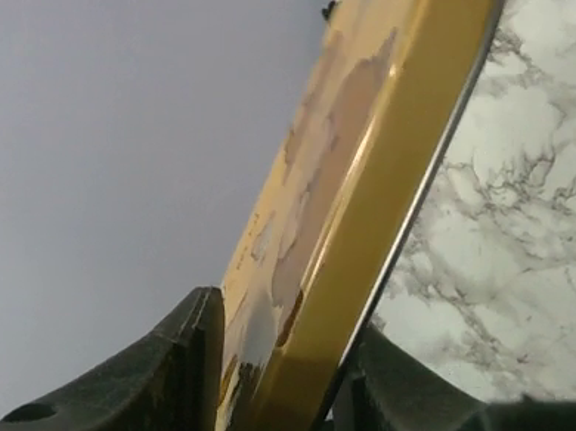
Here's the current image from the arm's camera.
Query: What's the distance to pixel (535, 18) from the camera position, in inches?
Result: 14.1 in
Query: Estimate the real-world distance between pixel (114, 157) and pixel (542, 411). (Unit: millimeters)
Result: 725 mm
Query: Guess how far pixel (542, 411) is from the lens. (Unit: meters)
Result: 0.032 m
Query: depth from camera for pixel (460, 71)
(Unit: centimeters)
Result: 8.5 cm
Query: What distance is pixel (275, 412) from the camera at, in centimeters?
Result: 9.8 cm
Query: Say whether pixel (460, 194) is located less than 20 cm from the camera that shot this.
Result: no
